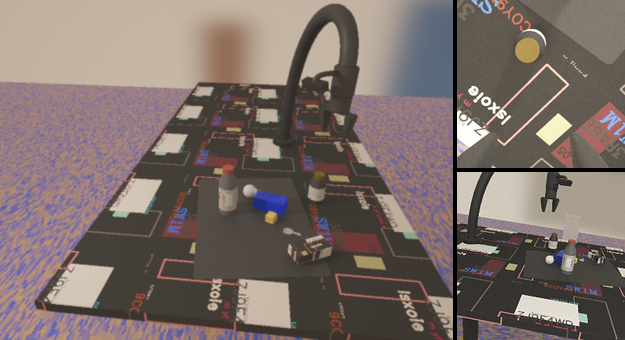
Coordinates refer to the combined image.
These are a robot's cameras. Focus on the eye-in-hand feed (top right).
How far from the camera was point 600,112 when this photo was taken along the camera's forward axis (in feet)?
1.196

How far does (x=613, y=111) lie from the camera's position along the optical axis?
1.190 ft

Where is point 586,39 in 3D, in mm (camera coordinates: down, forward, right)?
(-75, 321, 77)

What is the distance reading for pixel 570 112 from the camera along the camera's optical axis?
0.366 meters

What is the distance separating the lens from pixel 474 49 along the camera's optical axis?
0.333m

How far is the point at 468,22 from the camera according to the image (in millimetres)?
318

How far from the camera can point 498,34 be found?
12.71 inches

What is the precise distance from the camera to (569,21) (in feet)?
1.023

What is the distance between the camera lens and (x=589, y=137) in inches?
15.07

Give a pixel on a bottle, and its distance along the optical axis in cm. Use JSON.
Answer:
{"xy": [529, 46], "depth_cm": 23.7}
